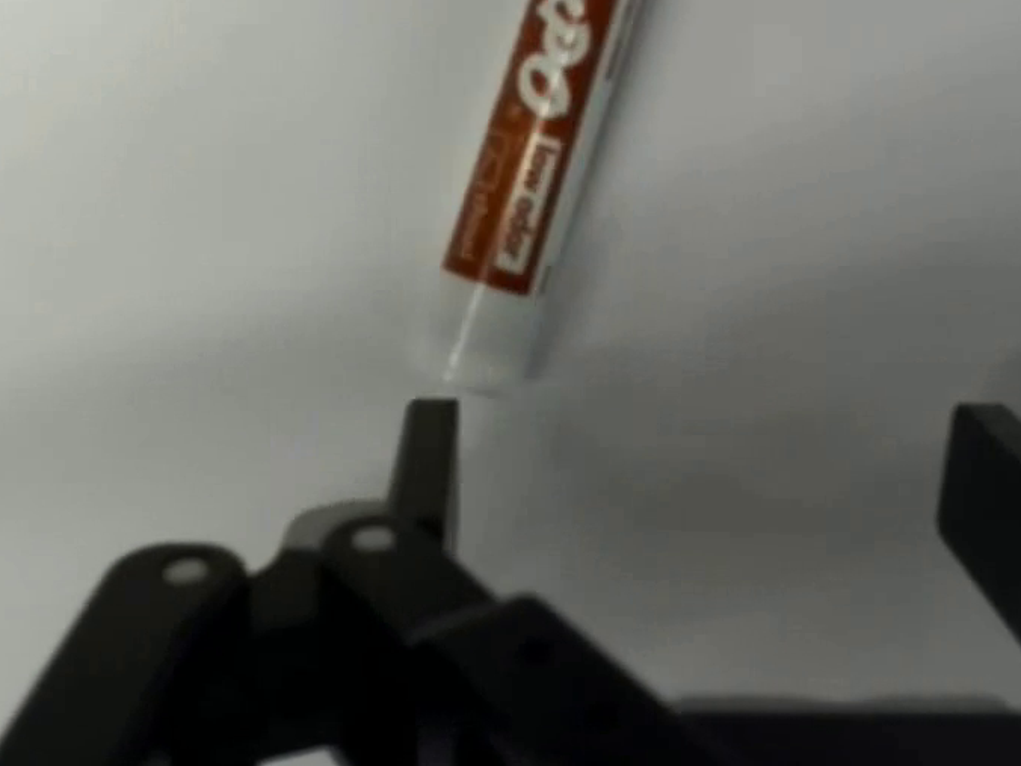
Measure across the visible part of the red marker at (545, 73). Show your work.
True span ≈ 1.8 cm
Edges: (504, 61), (614, 95)
Apparent span = √((614 − 504)² + (95 − 61)²) = 115 px
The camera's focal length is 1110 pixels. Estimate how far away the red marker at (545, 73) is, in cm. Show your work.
Depth = focal length × true span / apparent span = 1110 × 1.8 / 115 = 17.4 cm
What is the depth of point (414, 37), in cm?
18.0
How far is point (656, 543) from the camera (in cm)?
20.5
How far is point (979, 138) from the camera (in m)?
0.199
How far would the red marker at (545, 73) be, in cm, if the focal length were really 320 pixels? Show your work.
Depth = focal length × true span / apparent span = 320 × 1.8 / 115 = 5.0 cm
